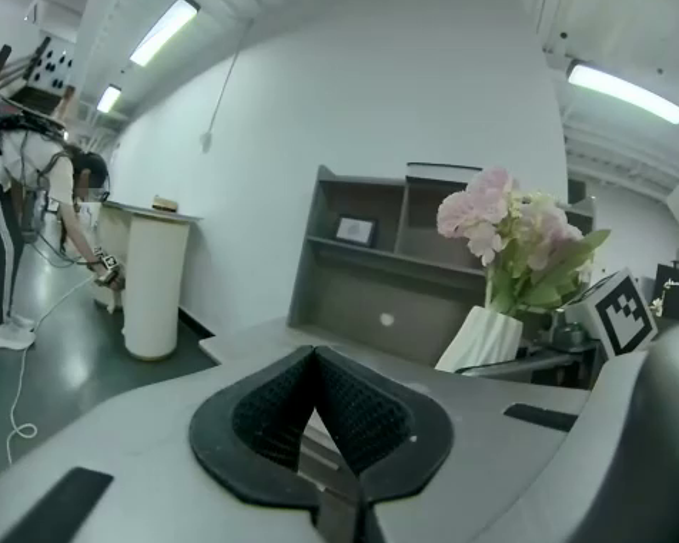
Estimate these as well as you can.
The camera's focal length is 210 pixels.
camera-to-point (391, 90) distance ... 0.73 metres.
camera range to point (149, 344) ... 0.81 metres.
depth to point (174, 220) ... 0.82 metres.
direct distance point (174, 220)–point (345, 321) ... 0.90 metres.
camera-to-point (214, 56) distance ... 1.23 metres.
camera depth of point (169, 73) ... 1.62 metres.
distance between point (149, 344) and point (214, 56) ... 2.50 metres.
point (345, 321) depth ... 0.83 metres.
